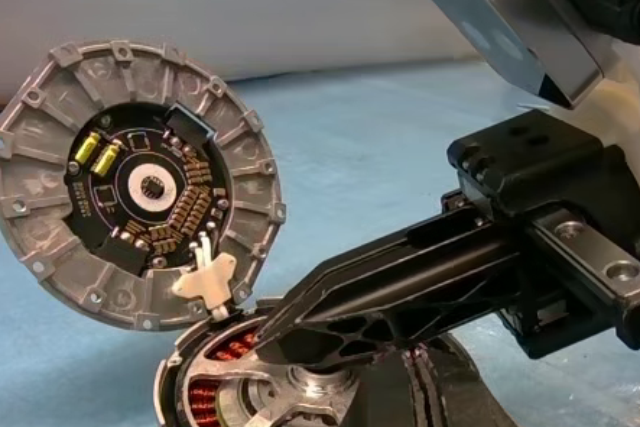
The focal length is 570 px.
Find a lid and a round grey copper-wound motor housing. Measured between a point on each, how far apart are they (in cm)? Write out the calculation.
Lid: at (135, 191), depth: about 18.1 cm
Round grey copper-wound motor housing: at (98, 75), depth: about 16.8 cm
Difference across the image: about 3.3 cm
Depth difference = 18.1 - 16.8 = 1.3 cm
Distance = sqrt(difference across the image^2 + depth difference^2) = sqrt(3.3^2 + 1.3^2) = 3.5 cm
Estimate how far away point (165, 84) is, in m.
0.180
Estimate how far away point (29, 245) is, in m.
0.161
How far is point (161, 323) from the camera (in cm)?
18.3
